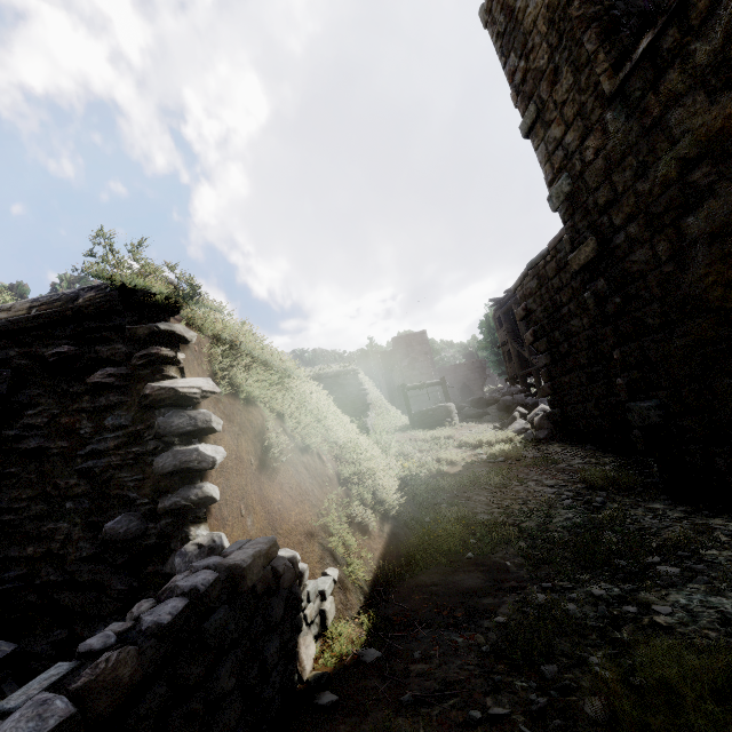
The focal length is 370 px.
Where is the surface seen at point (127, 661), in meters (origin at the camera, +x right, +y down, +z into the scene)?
(-0.76, 0.94, 1.16)

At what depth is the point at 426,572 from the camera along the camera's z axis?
12.8 feet

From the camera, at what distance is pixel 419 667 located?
91.4 inches

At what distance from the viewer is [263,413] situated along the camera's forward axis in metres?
3.82

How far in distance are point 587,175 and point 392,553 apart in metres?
6.56

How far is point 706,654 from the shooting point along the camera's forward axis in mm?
1933

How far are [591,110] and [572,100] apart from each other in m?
0.54

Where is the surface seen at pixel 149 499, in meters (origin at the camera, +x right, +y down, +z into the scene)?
(-1.42, 0.87, 2.40)

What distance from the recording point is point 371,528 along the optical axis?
13.6 ft

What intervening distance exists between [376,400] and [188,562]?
53.0 feet

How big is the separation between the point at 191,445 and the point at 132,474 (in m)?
0.45

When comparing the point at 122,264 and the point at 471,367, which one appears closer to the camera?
the point at 122,264

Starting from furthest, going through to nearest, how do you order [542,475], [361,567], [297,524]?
[542,475]
[361,567]
[297,524]

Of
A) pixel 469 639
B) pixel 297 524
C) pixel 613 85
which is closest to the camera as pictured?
pixel 469 639

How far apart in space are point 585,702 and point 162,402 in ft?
9.76

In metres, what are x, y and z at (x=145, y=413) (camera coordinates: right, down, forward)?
(-1.57, 0.34, 2.60)

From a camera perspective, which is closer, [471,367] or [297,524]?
[297,524]

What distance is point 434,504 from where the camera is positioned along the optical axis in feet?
20.2

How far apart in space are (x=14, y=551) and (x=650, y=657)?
12.6 feet

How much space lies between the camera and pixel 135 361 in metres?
2.67

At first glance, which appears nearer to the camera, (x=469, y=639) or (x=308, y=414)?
(x=469, y=639)

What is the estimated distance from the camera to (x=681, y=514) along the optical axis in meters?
4.93

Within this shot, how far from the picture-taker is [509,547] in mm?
4375
